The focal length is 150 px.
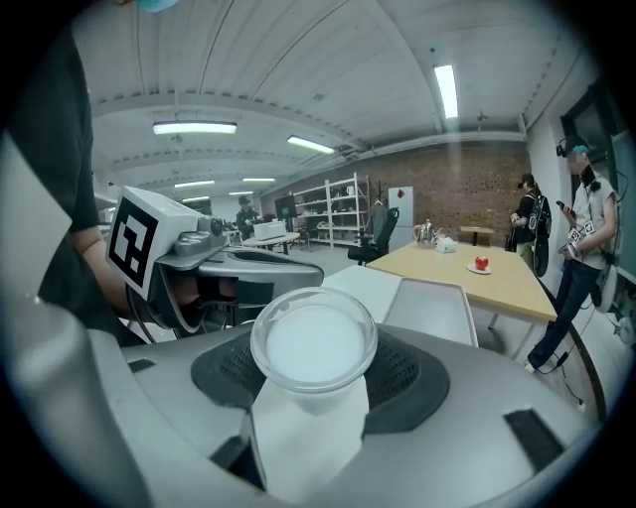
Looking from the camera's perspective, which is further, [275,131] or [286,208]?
[286,208]

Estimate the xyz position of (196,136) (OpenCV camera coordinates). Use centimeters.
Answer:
(-225.7, -211.5, 193.0)

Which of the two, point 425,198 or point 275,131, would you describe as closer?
point 275,131

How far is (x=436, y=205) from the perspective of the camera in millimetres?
2761

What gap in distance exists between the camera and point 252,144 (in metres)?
2.91

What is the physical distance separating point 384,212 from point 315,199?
2.45 metres

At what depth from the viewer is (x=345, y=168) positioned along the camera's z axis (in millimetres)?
4252

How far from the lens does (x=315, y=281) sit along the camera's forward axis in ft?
0.44

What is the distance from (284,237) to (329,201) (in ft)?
7.66

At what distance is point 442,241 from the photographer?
3.156 feet

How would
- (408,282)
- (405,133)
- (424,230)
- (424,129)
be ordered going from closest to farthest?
(408,282) < (424,230) < (424,129) < (405,133)

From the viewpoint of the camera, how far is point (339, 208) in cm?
444.6

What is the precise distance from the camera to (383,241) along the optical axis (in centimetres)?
206.6

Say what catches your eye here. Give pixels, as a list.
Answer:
- cup (312, 347)

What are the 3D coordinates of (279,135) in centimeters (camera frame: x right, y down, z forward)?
(-80.7, -245.8, 272.2)

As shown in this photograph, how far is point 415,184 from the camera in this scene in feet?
9.78

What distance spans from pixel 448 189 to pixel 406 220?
1215mm

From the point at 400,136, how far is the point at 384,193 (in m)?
1.53
